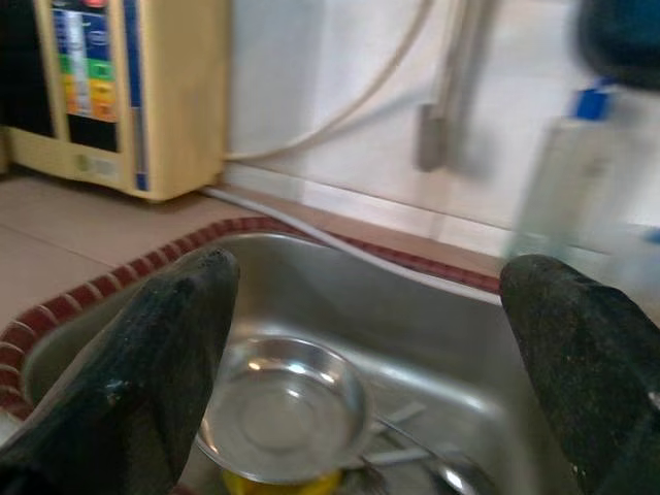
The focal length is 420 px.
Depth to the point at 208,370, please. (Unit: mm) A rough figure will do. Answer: roughly 78 millimeters
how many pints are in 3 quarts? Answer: 6 pints
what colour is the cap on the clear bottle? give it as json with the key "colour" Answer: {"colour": "blue"}
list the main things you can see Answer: sink, metal bowl, utensils, bottle, cream appliance, hose, gripper fingers
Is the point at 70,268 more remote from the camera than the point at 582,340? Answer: yes
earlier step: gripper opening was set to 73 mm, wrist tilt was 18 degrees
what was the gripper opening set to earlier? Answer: 73 mm
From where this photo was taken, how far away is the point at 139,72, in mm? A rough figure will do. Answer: roughly 398 millimeters
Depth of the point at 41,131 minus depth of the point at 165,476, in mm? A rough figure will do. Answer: roughly 393 millimeters
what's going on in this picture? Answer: a gripper with two dark fingers is held over a metal sink with a shiny bowl and some utensils in it, with a bottle and a cream-coloured appliance on the counter behind.
